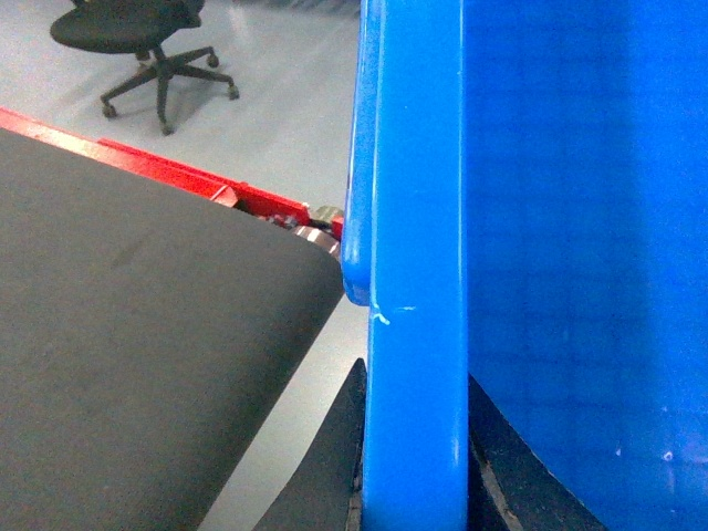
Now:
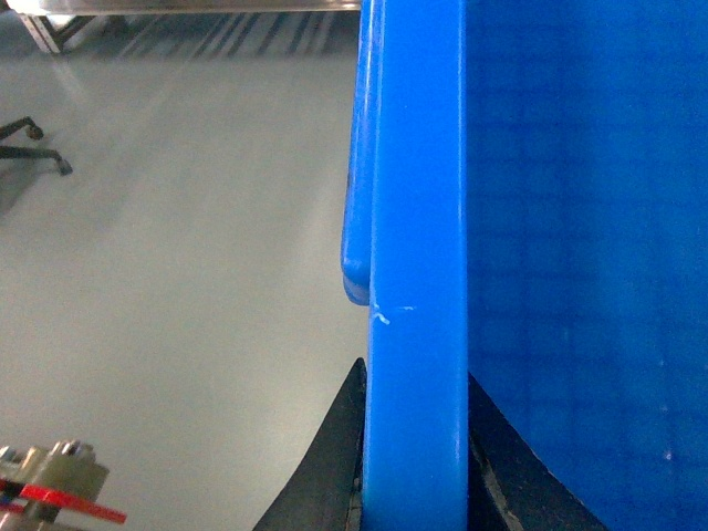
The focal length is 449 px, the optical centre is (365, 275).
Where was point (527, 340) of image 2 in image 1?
moved
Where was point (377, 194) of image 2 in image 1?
moved
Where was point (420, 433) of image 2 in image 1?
moved
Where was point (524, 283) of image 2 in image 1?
moved
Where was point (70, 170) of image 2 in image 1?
[237, 96]
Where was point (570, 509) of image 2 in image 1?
on the gripper
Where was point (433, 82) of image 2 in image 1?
moved
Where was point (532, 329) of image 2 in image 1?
moved
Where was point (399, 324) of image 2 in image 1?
moved
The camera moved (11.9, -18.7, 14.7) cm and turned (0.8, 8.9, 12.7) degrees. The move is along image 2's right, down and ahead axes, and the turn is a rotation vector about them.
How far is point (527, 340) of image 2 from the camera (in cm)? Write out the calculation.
Match in image 1: it moved, so can't triangulate
Depth by eye: about 21.6 cm
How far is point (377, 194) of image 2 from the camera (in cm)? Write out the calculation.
Match in image 1: it moved, so can't triangulate
Depth by eye: about 7.3 cm
